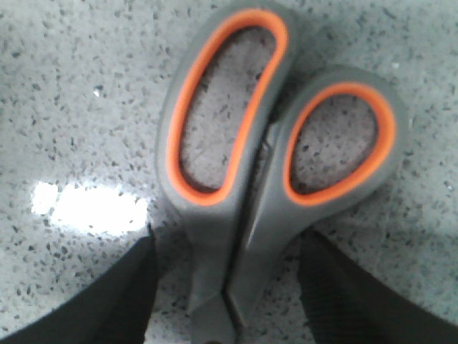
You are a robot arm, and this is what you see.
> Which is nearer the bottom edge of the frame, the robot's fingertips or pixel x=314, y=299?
Pixel x=314, y=299.
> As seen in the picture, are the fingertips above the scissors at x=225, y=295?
Yes.
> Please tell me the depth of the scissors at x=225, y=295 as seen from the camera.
12.1 cm.
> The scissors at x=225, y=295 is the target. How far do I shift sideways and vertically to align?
Left by 0.3 cm and down by 1.4 cm.
